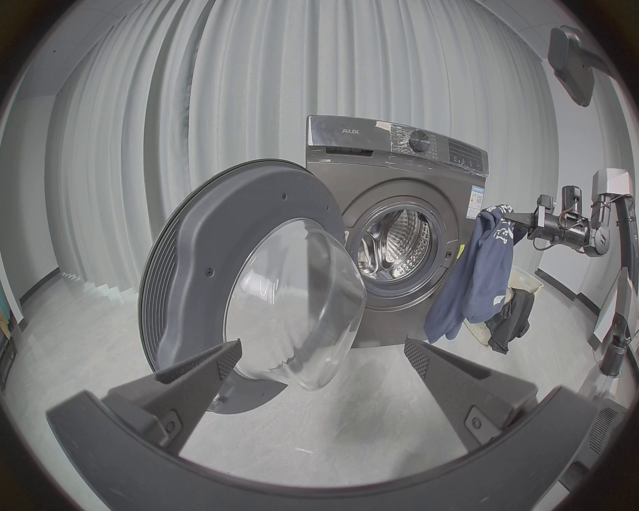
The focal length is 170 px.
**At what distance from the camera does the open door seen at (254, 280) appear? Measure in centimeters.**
19.8 centimeters

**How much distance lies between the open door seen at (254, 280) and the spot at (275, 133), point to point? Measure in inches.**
35.2 inches

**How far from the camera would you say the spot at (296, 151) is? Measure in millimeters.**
826 millimeters

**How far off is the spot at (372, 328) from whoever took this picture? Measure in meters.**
0.664 meters

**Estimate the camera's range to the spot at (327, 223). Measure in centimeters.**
35.5 centimeters

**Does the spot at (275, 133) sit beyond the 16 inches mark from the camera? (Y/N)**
Y

